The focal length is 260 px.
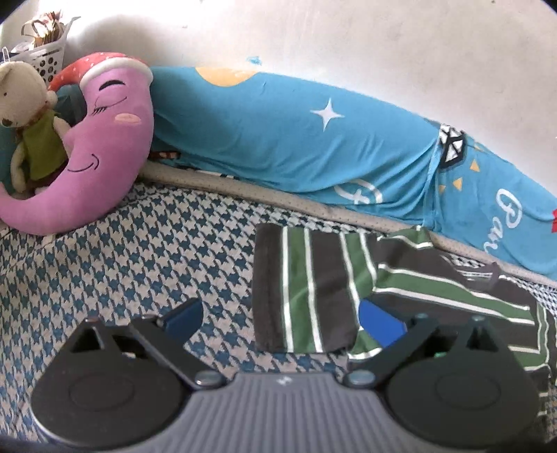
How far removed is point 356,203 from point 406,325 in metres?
0.314

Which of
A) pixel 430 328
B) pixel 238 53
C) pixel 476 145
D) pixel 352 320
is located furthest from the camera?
pixel 238 53

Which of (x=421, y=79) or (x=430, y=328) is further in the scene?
(x=421, y=79)

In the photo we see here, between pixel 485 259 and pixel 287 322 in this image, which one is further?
pixel 485 259

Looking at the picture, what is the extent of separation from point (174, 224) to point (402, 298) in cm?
29.7

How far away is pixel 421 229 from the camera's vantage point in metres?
0.348

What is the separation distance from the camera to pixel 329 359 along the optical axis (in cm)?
23.0

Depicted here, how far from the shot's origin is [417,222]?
14.85 inches

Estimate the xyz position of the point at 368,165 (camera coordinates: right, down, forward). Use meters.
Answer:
(0.122, -0.108, 0.357)

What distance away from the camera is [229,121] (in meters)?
0.367

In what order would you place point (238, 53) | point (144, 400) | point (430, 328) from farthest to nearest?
point (238, 53) → point (430, 328) → point (144, 400)

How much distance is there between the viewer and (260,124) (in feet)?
1.193

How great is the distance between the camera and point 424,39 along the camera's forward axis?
0.950 feet

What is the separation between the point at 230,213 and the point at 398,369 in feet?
1.028

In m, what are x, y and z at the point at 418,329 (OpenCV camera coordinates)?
(0.049, 0.032, 0.081)

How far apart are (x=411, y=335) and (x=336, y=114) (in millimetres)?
341

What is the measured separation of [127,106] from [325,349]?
0.384 m

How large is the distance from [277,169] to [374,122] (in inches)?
6.51

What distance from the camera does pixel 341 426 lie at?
0.043m

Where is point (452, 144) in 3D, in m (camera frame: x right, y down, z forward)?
(0.261, -0.149, 0.325)

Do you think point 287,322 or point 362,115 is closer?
point 287,322

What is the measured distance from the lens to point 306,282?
0.285 metres

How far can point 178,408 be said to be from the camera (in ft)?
0.156
